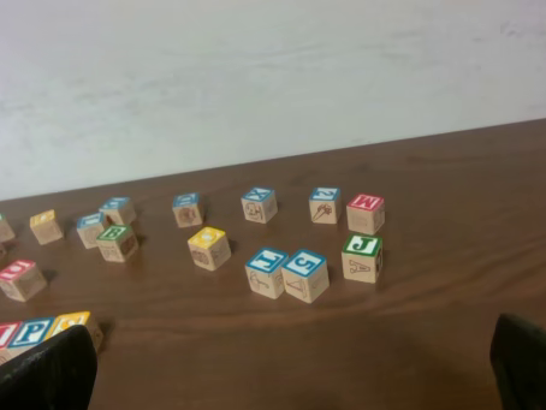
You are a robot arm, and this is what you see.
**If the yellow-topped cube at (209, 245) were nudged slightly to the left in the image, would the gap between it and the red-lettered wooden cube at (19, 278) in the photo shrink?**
yes

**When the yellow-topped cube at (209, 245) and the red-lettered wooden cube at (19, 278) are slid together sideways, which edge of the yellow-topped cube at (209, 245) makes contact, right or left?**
left

